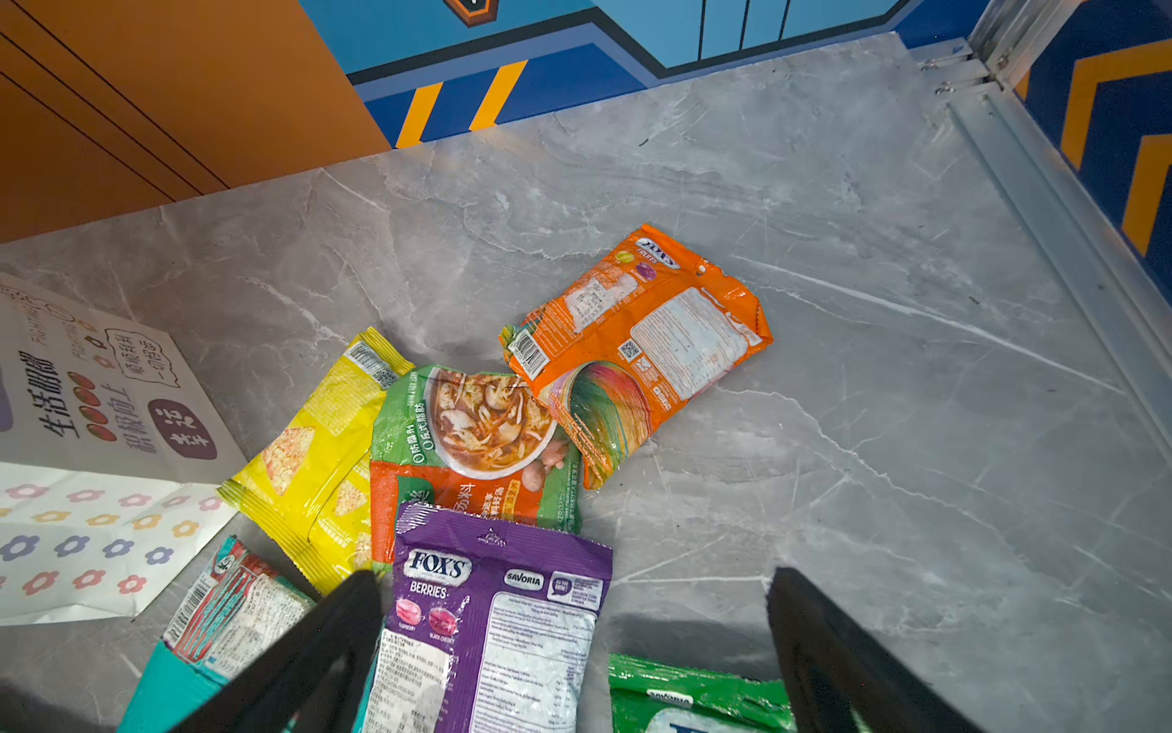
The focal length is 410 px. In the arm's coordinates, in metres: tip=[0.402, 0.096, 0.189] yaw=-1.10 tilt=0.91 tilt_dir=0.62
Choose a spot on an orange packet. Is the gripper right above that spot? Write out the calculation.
Orange packet: pixel (639, 337)
Going straight down, the gripper lands at: (624, 568)
Offset right in the image ≈ 0.020 m
Offset up in the image ≈ 0.129 m
Image right, in the arm's axes = (cos(yaw), sin(yaw)) = (cos(-1.10), sin(-1.10)) = (0.454, -0.891)
Image up, in the arm's axes = (-sin(yaw), cos(yaw)) = (0.891, 0.454)
Move = offset right × image right + offset up × image up = 0.020 × (0.454, -0.891) + 0.129 × (0.891, 0.454) = (0.124, 0.041) m
Target = tip + move = (0.402, 0.096) + (0.124, 0.041) = (0.526, 0.137) m
Distance to move = √(0.124² + 0.041²) = 0.131 m
Lined up (within 0.02 m)? 0.131 ≥ 0.02, so no
